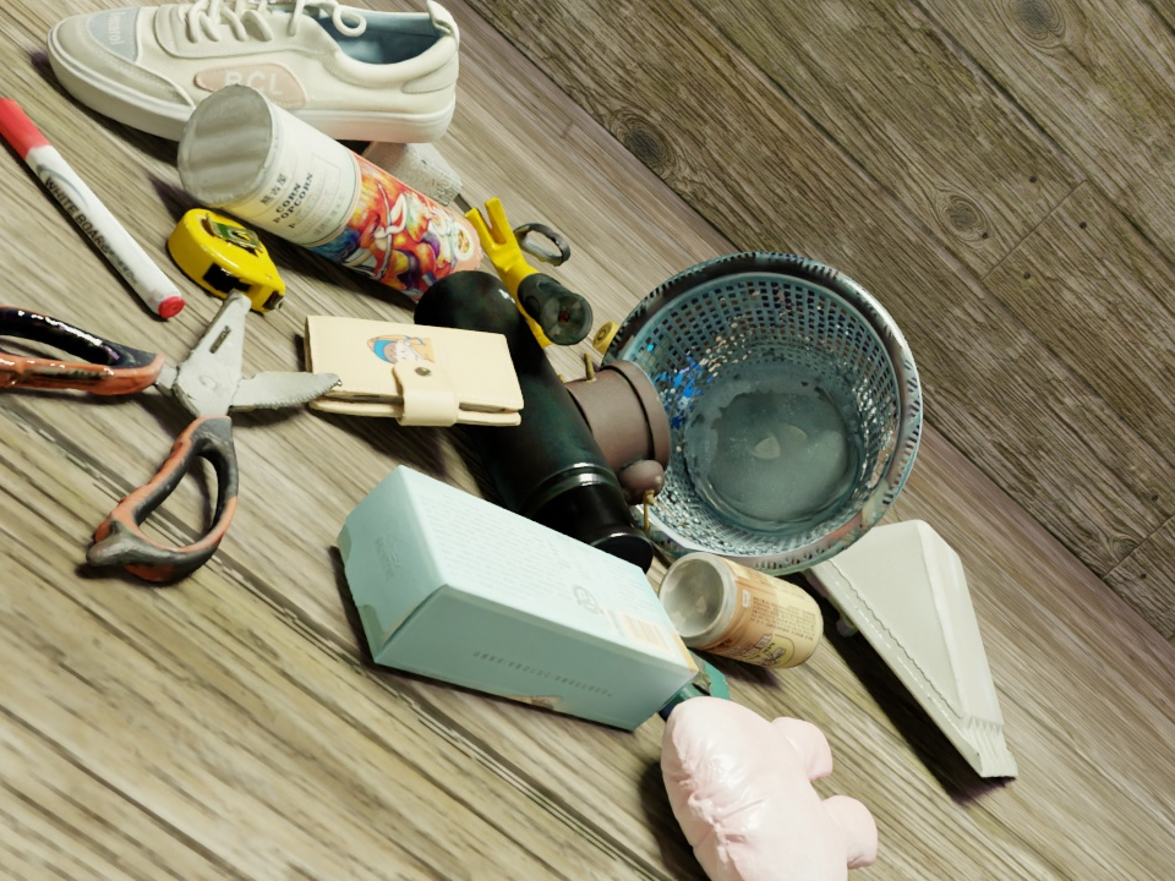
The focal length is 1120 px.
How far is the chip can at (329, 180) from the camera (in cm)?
71.5
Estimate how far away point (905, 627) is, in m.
0.90
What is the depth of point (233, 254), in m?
0.60
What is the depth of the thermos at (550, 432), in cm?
68.9
